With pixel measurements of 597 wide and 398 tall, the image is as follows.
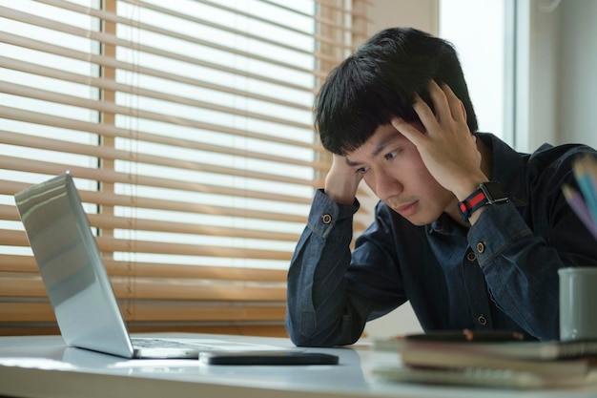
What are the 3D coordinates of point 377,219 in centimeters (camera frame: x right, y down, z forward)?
(15, 4, 161)

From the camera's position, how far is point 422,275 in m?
1.55

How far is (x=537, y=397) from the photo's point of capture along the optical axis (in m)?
0.54

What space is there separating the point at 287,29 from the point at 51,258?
4.12 feet

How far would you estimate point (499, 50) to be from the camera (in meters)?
3.23

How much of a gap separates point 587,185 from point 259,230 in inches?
56.0

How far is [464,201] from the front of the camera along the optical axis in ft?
3.93

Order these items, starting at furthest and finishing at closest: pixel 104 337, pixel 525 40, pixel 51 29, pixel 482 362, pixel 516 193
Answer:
pixel 525 40
pixel 51 29
pixel 516 193
pixel 104 337
pixel 482 362

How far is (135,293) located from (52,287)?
2.07 feet

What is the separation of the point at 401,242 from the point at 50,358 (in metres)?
0.75

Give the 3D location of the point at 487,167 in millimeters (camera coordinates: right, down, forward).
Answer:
(331, -55, 1436)

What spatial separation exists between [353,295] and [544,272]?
486 mm

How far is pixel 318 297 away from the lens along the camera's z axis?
56.9 inches

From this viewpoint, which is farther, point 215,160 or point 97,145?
point 215,160

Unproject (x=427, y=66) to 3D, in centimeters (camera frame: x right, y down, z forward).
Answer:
(22, -22, 138)

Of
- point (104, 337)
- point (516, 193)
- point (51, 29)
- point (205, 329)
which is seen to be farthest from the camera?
point (205, 329)

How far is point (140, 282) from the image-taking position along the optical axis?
179 centimetres

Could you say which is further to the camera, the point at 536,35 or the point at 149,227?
the point at 536,35

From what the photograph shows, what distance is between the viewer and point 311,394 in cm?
61

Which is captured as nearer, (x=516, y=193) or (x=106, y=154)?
(x=516, y=193)

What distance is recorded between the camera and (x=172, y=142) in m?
1.84

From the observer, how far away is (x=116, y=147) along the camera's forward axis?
1.78m

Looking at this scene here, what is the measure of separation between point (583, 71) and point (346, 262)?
7.04ft
